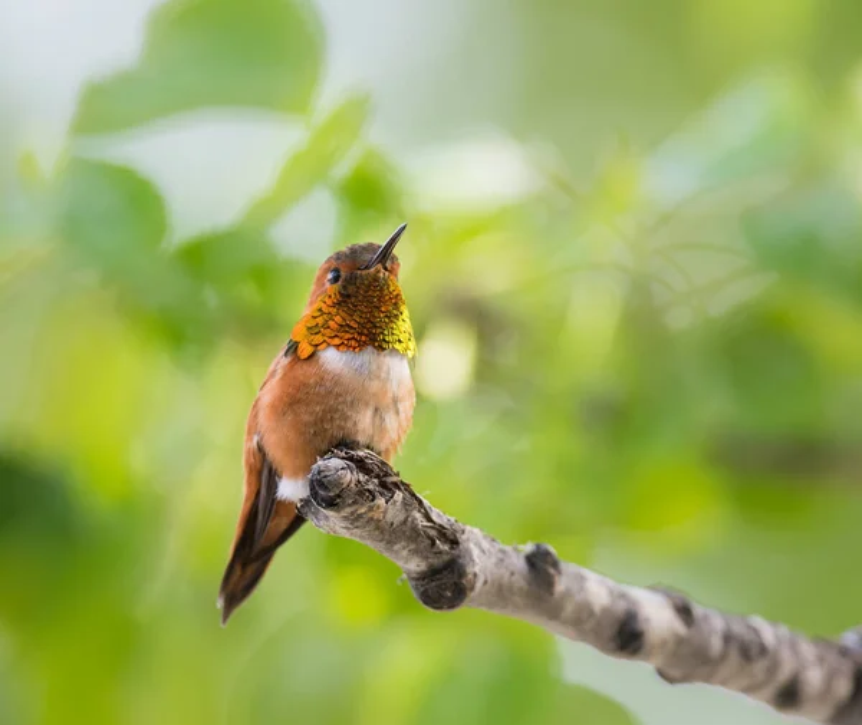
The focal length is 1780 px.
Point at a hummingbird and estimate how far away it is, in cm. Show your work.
Pixel: (322, 402)
Edge pixels: (221, 620), (405, 224)
Size in pixels = √((405 − 221)² + (620 − 224)²) = 437 px
Physical size ≈ 7.4 cm
Depth = focal length × physical size ÷ size in pixels = 1780 × 7.4 ÷ 437 = 30.1 cm
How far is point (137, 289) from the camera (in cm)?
40.9
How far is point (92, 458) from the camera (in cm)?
44.0
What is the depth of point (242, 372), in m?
0.43
